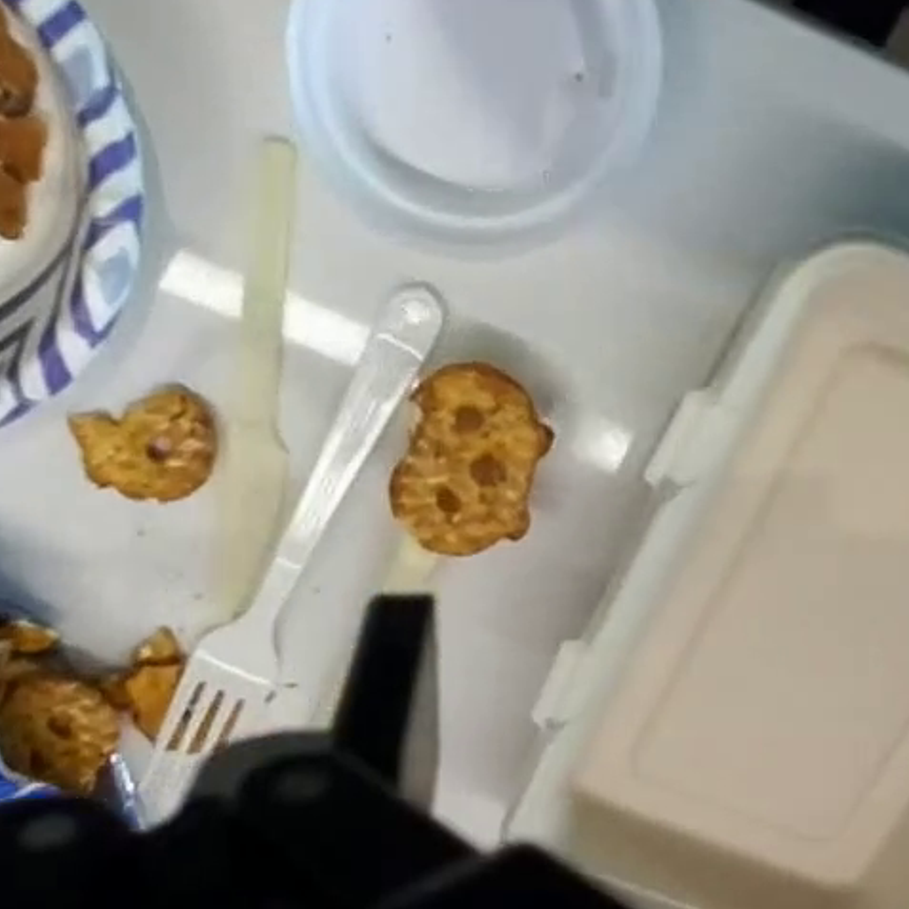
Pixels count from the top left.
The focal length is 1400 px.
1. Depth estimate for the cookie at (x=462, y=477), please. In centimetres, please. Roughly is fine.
40
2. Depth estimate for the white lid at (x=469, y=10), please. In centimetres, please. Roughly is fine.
35
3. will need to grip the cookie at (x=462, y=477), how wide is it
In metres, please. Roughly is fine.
0.04
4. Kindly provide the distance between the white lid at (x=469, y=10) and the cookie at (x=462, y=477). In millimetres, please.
125
